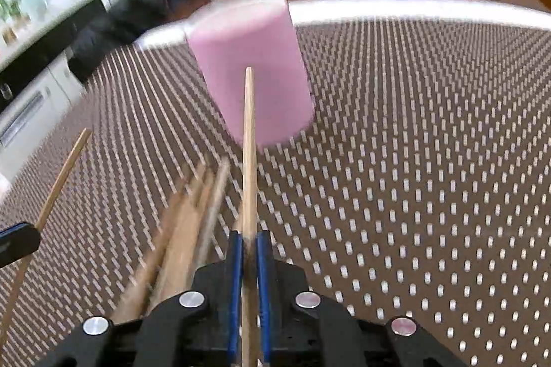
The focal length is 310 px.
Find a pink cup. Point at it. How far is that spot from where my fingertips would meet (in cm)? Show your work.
Where the fingertips would meet: pixel (251, 248), depth ≈ 12.9 cm
Pink cup: pixel (240, 31), depth ≈ 18.7 cm
Forward = object depth − fingertip depth = 18.7 − 12.9 = 5.8 cm
Right of the fingertips ≈ -0.6 cm
Down from the fingertips ≈ -12.1 cm
Distance = √(forward² + right² + down²) = √(5.8² + (-0.6)² + (-12.1)²) = 13.4 cm
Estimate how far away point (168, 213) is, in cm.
23.7
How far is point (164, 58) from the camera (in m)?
0.467
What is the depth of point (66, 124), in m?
0.421
